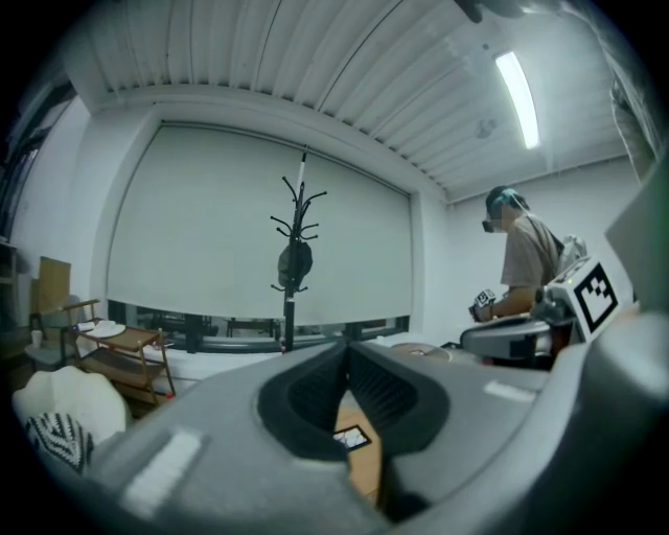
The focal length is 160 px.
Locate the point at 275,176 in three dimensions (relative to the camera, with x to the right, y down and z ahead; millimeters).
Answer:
(-693, -881, 1420)

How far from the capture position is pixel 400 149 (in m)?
1.84

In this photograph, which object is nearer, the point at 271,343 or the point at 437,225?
the point at 271,343

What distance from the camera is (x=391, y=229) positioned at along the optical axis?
212.0cm

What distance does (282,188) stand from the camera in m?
1.45

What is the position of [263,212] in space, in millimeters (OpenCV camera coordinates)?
(-742, -467, 1347)

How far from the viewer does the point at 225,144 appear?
1170 mm

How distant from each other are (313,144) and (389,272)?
180.4cm

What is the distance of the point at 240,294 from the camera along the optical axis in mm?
1197

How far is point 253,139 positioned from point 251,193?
0.69 m

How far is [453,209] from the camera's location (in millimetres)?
2671

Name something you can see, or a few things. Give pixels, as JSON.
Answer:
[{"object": "tabletop", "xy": [363, 464]}, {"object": "small framed card", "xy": [350, 441]}]

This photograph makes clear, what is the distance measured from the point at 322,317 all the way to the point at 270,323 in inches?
21.62

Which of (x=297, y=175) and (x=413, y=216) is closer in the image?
(x=297, y=175)

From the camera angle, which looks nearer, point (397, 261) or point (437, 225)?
point (397, 261)

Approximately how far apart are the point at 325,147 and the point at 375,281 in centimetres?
169.2

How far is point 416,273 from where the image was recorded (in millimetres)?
2175

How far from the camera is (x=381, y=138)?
1698 millimetres
